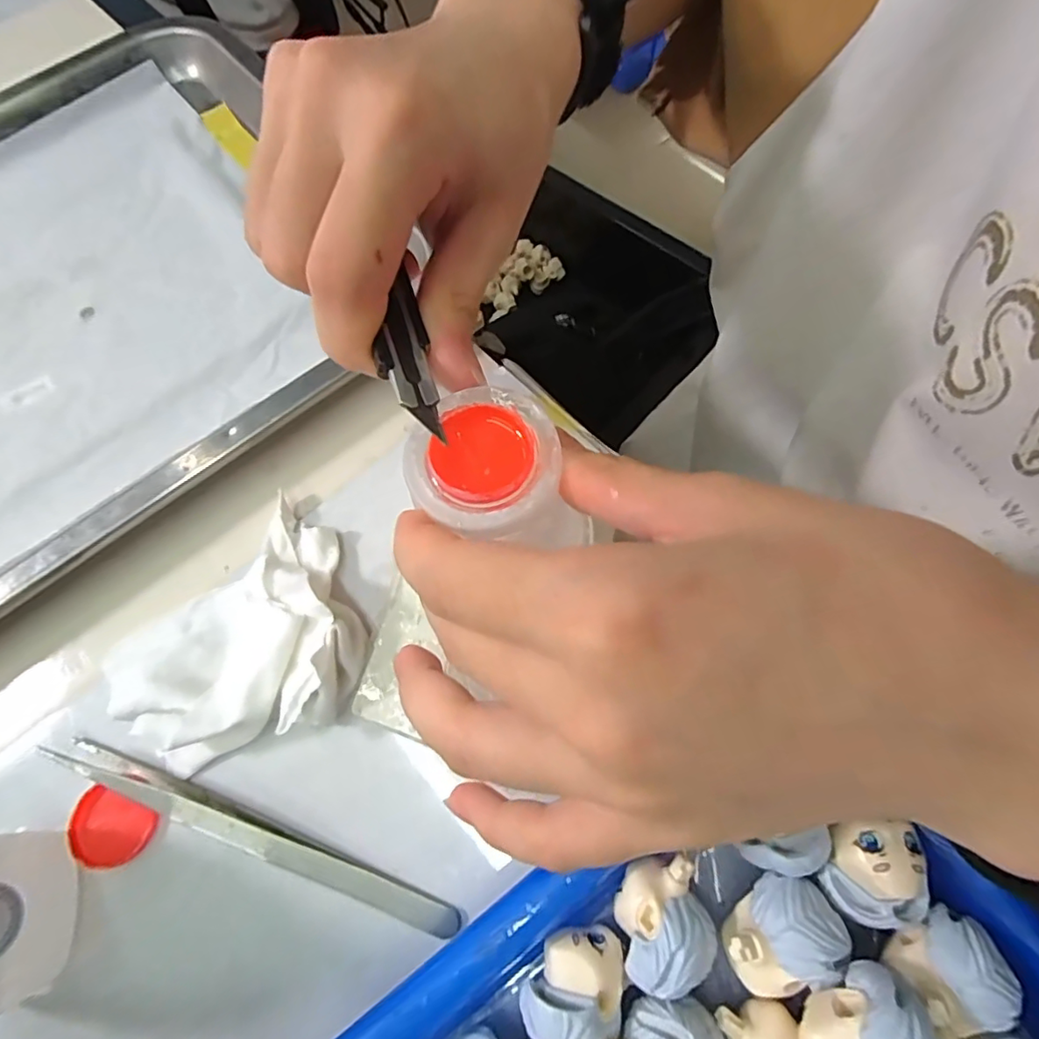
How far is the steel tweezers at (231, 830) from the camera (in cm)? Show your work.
Opposite edges: (45, 747), (460, 927)
Actual size parallel to the image plane ≈ 13.6 cm
Size in pixels = √((460 - 45)² + (927 - 747)²) = 452 px
Focal length ≈ 560 px
Distance = focal length × actual size / size in pixels = 560 × 13.6 / 452 = 16.8 cm
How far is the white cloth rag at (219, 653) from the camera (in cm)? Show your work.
Opposite edges: (129, 732), (338, 535)
Actual size parallel to the image plane ≈ 9.4 cm
Size in pixels = √((338 - 129)² + (732 - 535)²) = 287 px
Distance = focal length × actual size / size in pixels = 560 × 9.4 / 287 = 18.3 cm
